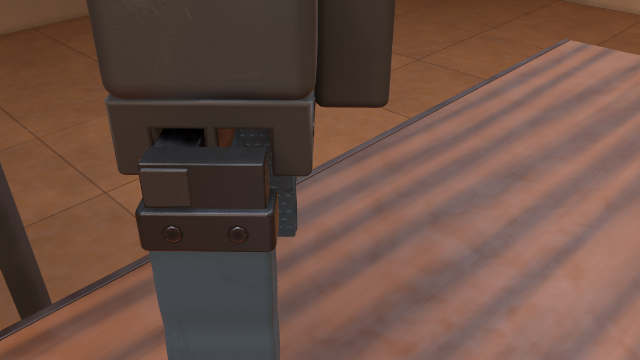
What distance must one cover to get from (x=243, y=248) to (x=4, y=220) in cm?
98.0

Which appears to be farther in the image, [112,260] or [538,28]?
[538,28]

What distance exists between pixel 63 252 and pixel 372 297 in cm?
153.9

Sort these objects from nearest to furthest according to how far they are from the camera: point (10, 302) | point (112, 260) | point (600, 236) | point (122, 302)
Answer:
point (122, 302) → point (600, 236) → point (10, 302) → point (112, 260)

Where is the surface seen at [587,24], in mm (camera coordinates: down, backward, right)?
(-959, -3520, 1650)

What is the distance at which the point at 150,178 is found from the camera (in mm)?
125

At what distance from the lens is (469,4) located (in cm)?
395.9

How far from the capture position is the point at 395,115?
2.489 metres

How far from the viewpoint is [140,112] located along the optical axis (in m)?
0.133

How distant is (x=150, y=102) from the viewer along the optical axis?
13.2 centimetres

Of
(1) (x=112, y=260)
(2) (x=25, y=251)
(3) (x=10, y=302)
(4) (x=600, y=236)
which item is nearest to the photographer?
(4) (x=600, y=236)

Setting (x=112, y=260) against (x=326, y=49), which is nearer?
(x=326, y=49)

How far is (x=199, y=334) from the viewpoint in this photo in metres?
0.149

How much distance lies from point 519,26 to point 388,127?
163.6 cm

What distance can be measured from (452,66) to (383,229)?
103.18 inches

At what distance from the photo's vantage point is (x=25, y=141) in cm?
235.6

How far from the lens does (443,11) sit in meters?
3.827

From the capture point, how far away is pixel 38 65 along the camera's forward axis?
3115 mm

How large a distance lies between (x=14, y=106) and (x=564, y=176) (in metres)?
2.691

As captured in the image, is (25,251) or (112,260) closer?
(25,251)

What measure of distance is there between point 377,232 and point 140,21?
39.9 cm

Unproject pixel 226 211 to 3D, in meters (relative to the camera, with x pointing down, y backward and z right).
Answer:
(0.007, -0.129, -0.021)

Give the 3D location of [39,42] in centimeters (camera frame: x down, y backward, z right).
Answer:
(-83.2, -345.3, -169.7)
